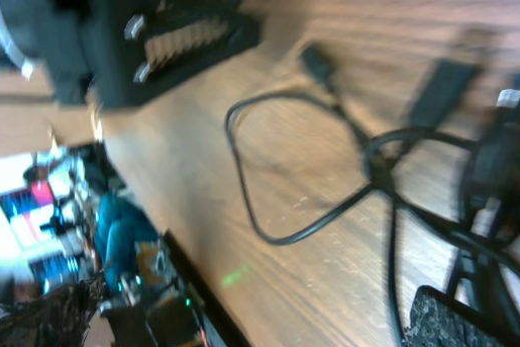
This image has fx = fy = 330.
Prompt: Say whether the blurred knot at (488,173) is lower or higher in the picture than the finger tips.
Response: higher

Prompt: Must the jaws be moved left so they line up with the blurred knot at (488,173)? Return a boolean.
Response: false

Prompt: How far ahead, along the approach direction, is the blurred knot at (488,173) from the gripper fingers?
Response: approx. 4.8 cm

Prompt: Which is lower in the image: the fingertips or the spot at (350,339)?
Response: the spot at (350,339)

